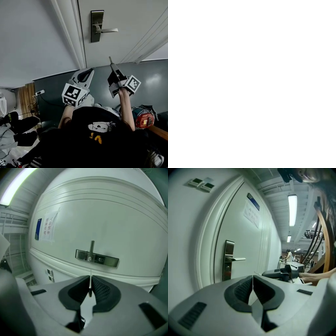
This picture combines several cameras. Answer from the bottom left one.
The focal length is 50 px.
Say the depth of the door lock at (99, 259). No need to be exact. 34 centimetres.
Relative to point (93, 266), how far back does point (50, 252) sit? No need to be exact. Something like 12 centimetres.
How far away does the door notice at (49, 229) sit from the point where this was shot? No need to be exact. Close to 44 centimetres.
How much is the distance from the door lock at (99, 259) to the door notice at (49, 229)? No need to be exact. Roughly 57 centimetres.
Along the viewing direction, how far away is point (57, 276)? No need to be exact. It's roughly 51 centimetres from the lens.
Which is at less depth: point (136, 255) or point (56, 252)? Should be point (136, 255).
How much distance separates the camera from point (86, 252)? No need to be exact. Point (86, 252) sits about 36 centimetres away.
